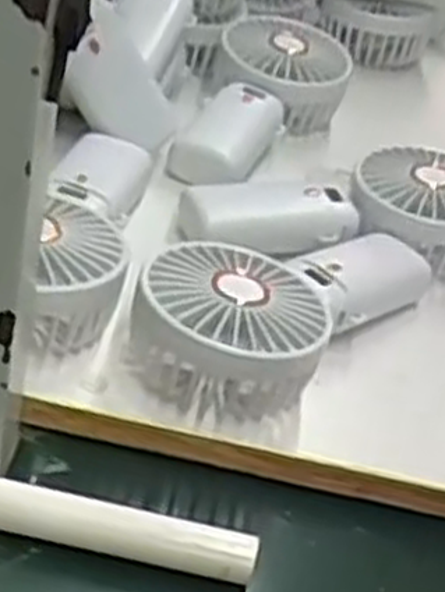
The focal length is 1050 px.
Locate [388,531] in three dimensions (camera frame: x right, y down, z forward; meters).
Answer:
(0.075, 0.106, 0.462)

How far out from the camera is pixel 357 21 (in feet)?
2.61

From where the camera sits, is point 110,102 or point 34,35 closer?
point 34,35

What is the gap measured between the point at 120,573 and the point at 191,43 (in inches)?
15.73

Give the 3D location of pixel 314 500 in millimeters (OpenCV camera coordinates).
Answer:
(42, 92, 466)

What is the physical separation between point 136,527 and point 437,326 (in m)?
0.23

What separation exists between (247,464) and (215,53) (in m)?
0.35

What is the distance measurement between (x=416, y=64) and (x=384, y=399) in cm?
41.1

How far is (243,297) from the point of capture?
0.46m

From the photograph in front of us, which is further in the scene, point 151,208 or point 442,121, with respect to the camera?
point 442,121

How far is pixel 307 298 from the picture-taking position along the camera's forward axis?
1.565 feet

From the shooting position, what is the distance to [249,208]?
55.4 cm

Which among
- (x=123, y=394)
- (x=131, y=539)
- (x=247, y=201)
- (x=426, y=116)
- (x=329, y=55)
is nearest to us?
(x=131, y=539)

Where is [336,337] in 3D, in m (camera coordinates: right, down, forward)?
(0.057, 0.021, 0.522)

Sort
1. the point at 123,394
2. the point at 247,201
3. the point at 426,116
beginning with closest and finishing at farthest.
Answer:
1. the point at 123,394
2. the point at 247,201
3. the point at 426,116

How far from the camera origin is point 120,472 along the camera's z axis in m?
0.46

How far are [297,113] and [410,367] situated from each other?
8.93 inches

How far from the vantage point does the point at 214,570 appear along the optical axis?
40.6 centimetres

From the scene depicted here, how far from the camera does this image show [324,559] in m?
0.44

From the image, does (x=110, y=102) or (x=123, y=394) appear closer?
(x=123, y=394)

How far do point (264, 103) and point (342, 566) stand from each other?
322 mm

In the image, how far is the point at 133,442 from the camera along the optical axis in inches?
18.04

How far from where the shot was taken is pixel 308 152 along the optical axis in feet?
2.28
